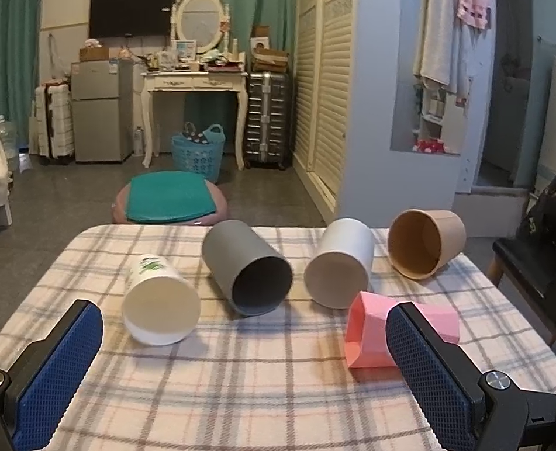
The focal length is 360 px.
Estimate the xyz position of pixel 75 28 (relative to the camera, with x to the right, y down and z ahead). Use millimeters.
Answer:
(-1694, -1675, 2370)

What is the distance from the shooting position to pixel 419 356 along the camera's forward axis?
9.1cm

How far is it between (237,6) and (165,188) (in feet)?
7.63

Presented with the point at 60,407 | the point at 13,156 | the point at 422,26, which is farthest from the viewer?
the point at 13,156

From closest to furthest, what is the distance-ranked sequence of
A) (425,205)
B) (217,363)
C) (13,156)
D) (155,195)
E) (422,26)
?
(217,363), (155,195), (422,26), (425,205), (13,156)

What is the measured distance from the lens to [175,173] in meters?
0.91

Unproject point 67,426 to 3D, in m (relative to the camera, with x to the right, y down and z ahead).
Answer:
(-0.154, 0.156, 0.208)

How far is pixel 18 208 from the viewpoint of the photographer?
65.88 inches

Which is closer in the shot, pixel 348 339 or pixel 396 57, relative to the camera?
pixel 348 339

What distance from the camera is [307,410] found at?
0.851 feet

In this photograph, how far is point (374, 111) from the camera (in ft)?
4.64

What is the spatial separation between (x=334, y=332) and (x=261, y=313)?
0.08 metres

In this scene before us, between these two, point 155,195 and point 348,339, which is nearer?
point 348,339

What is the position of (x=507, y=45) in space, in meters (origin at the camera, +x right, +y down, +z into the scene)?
(1.922, -1.410, 2.224)

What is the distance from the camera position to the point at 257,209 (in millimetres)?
1952

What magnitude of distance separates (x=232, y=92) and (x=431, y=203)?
1679mm

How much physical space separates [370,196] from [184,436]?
1.47 meters

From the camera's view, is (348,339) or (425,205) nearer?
(348,339)

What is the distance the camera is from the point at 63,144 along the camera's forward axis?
7.891 feet

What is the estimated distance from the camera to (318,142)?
81.03 inches

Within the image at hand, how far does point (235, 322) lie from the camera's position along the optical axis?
352 millimetres

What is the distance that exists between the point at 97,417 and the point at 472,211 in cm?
190.4

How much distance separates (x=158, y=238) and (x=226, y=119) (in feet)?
7.65
